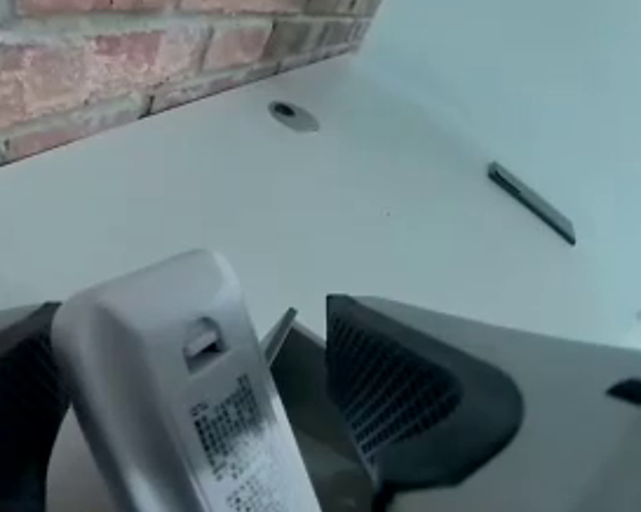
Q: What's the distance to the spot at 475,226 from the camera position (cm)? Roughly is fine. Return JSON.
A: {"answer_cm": 41}
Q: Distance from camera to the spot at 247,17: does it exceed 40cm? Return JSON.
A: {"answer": false}
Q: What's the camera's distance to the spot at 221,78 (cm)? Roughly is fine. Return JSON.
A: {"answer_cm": 30}
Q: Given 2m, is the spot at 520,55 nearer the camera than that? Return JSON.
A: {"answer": true}
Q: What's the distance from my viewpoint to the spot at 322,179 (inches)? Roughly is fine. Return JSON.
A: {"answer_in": 12}
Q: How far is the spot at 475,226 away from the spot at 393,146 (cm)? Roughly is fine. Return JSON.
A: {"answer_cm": 13}
